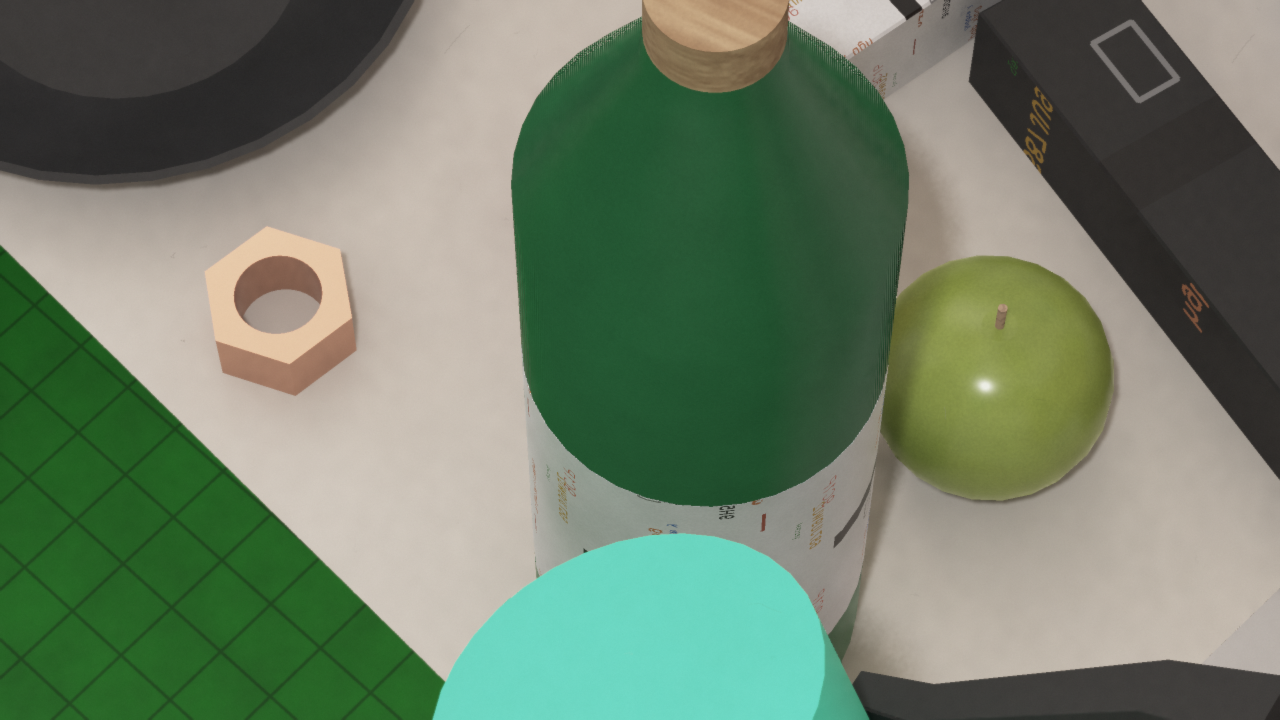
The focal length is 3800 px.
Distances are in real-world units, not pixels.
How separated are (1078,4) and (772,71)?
0.325 meters

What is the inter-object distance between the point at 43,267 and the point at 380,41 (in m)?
0.117

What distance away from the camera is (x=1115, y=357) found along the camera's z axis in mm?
1080

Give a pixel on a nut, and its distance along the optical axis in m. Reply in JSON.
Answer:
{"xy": [267, 274], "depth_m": 1.081}

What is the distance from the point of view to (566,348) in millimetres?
847

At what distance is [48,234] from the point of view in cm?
109.9

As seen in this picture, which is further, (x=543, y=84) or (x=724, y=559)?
(x=543, y=84)

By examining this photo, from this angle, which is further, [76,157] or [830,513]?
[76,157]

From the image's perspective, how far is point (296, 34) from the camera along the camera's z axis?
3.673ft

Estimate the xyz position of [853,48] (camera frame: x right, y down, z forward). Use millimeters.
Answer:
(61, -88, 1080)

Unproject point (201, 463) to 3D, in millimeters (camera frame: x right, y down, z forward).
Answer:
(-238, 56, 2066)

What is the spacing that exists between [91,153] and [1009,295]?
0.269 meters

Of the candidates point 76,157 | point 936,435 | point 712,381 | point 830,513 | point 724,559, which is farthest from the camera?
point 76,157

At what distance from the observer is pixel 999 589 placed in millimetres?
1048

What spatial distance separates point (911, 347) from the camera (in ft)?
3.348

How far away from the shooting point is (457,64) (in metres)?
1.124

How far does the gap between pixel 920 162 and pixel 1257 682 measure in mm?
444

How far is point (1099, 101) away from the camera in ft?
3.518
